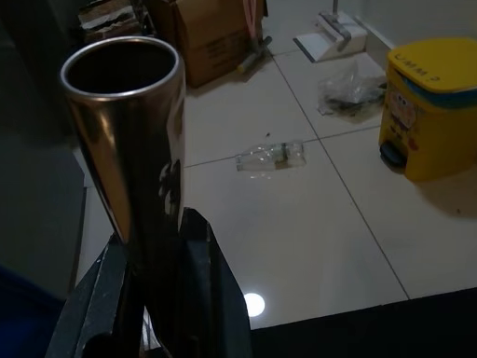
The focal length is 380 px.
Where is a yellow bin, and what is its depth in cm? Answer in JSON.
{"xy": [439, 106], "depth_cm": 79.4}
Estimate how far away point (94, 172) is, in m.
0.066
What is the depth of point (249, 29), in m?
1.357
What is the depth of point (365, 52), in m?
1.389
